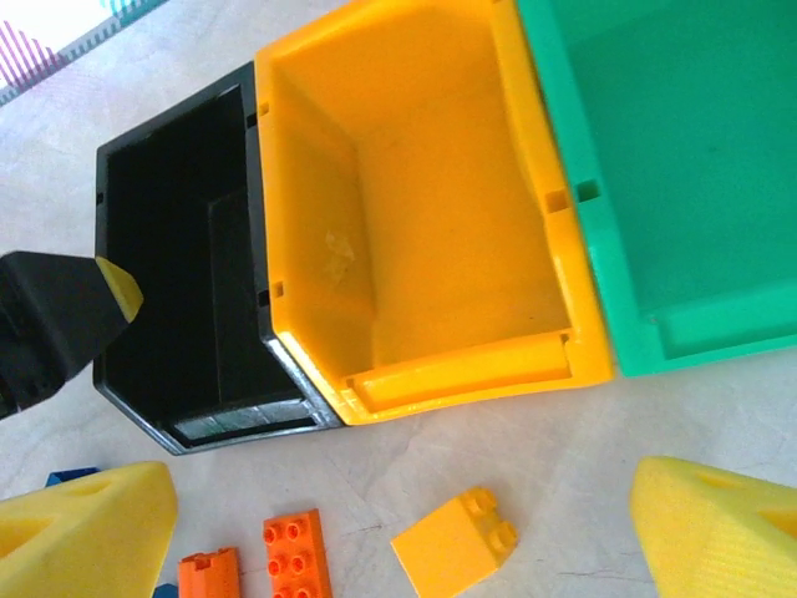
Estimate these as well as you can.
Does aligning the hand with the black bin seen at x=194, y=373 involve moving right? Reply YES or NO.
NO
What direction, left or right, puts the gripper in line with the orange brick seen at x=292, y=536?
left
Distance of the yellow lego seen at x=457, y=545 from the lens? I need it in centimetres. Roughly is fine. Number only.
20
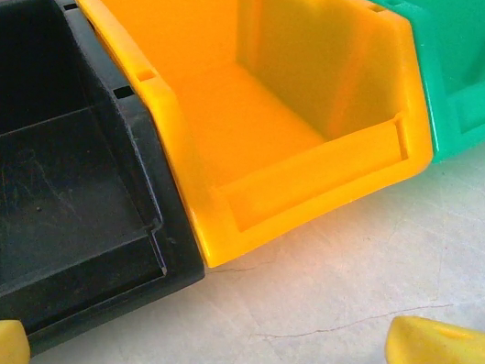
Does aligning the hand with the yellow-orange bin seen at x=281, y=86 involve moving right? Reply YES or NO.
YES
What direction, left or right, puts the gripper in line with the black bin seen at x=50, y=226?
left
Distance of the black bin seen at x=50, y=226 from the lens? I need it in centimetres. Roughly is fine. Number only.
19
